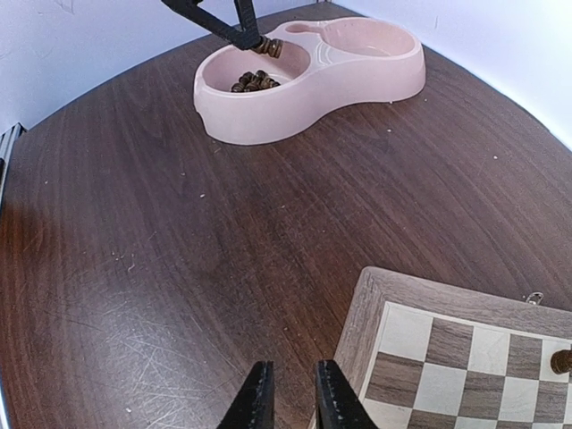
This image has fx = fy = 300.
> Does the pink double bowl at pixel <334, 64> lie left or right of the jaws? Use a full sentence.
Relative to the end effector, the pink double bowl at pixel <334, 64> falls on the right.
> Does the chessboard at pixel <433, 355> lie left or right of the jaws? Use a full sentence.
Relative to the end effector, the chessboard at pixel <433, 355> falls on the right.
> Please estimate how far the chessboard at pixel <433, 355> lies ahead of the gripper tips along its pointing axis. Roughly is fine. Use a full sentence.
The remaining forward travel before the fingers are even with the chessboard at pixel <433, 355> is 2 in.
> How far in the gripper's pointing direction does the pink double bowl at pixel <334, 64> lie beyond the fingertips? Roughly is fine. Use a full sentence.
The fingertips would come level with the pink double bowl at pixel <334, 64> after a forward move of 10 in.
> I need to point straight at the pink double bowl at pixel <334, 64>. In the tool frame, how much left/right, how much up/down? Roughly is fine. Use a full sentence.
To line the gripper up with the pink double bowl at pixel <334, 64> in its own frame, it should move 2 in to the right and 4 in up.
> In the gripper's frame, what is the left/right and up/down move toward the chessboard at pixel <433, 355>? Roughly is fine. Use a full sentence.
To line the gripper up with the chessboard at pixel <433, 355> in its own frame, it should move 3 in to the right and 2 in down.
